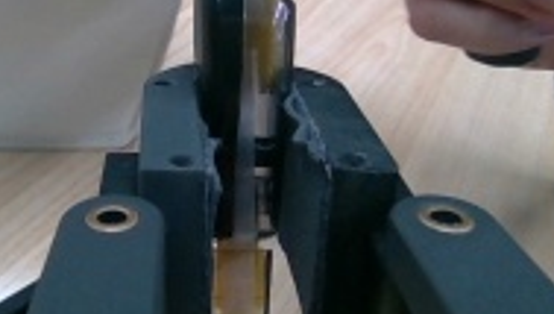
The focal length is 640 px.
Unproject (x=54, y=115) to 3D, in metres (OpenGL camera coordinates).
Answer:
(-0.087, 0.016, -0.239)

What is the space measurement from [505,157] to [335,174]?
1.013ft

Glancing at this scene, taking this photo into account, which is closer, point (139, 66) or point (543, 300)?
point (543, 300)

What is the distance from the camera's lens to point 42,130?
24.4cm

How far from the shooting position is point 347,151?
0.267 ft

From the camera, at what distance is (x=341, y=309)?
86 mm

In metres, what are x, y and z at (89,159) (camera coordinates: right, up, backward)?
(-0.079, -0.001, -0.259)

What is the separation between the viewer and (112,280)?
6.1 centimetres

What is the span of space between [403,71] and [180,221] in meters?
0.33

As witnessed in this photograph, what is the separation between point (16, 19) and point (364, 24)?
270 millimetres

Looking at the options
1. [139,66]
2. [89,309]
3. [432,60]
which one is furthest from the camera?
[432,60]

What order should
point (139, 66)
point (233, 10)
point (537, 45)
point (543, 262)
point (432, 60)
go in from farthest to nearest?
point (432, 60) → point (543, 262) → point (139, 66) → point (537, 45) → point (233, 10)

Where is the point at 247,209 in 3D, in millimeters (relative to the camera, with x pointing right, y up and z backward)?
(-5, -8, -95)

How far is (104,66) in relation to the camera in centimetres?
22.5

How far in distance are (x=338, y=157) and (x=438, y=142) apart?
11.22 inches

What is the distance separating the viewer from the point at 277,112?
0.308 ft

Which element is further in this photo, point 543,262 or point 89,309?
point 543,262

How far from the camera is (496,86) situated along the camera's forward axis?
0.42m

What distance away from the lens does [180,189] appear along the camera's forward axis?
0.08 meters

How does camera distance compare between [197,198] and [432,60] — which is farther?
[432,60]

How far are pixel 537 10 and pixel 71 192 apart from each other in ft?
0.57

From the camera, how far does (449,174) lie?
0.34 m
